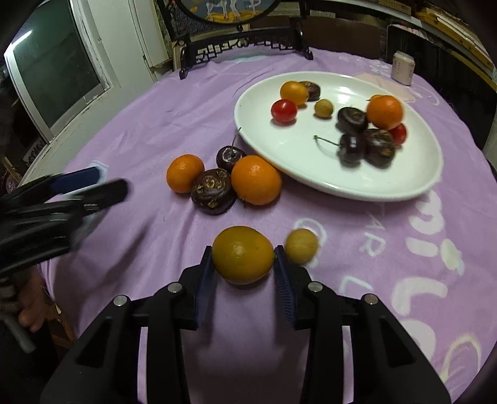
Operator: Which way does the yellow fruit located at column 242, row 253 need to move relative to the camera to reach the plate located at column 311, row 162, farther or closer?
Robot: Farther.
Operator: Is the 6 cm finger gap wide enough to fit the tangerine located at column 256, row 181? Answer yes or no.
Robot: Yes.
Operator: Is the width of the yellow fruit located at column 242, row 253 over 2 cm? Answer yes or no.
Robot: Yes.
